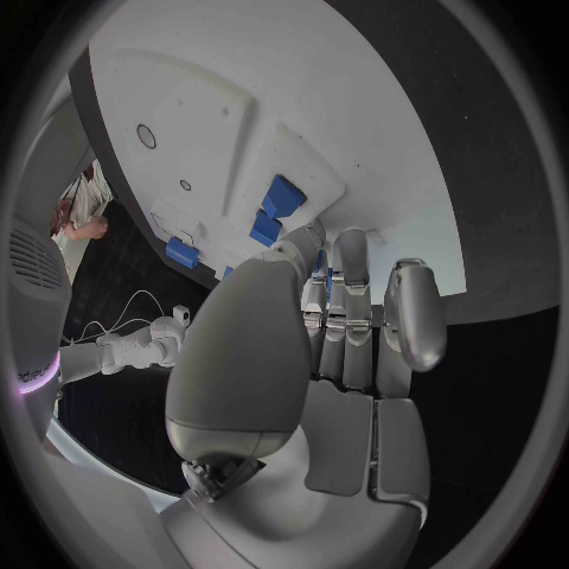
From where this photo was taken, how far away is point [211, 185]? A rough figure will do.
11 centimetres

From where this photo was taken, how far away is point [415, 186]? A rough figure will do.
7 centimetres

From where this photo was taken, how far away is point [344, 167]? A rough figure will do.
8 centimetres

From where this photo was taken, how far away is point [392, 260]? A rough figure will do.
13 centimetres

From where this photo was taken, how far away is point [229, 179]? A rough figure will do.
11 centimetres

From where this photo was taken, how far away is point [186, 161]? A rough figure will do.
10 centimetres

